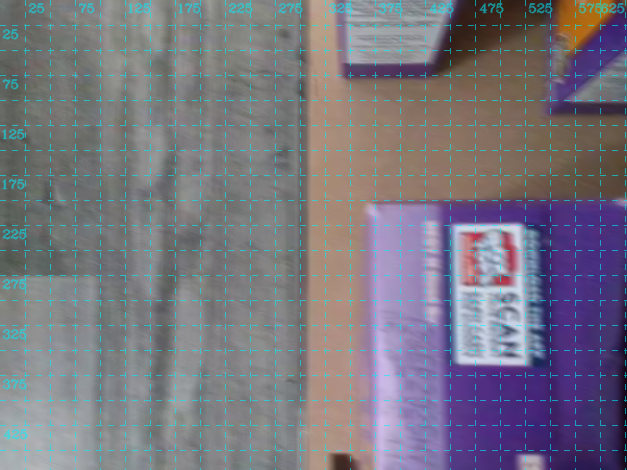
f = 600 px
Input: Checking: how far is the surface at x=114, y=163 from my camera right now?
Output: about 39.2 cm
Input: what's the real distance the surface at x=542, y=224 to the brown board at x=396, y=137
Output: about 21.2 cm
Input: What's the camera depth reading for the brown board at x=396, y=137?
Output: about 31.3 cm
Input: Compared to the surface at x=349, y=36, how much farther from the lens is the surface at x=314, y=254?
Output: about 5.0 cm
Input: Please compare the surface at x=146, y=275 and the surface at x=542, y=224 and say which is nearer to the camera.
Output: the surface at x=542, y=224
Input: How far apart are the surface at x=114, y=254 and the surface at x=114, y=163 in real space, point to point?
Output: about 5.8 cm
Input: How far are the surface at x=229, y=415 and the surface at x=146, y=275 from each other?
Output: about 10.2 cm
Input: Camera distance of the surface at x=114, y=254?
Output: about 38.8 cm
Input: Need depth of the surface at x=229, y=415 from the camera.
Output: about 37.6 cm
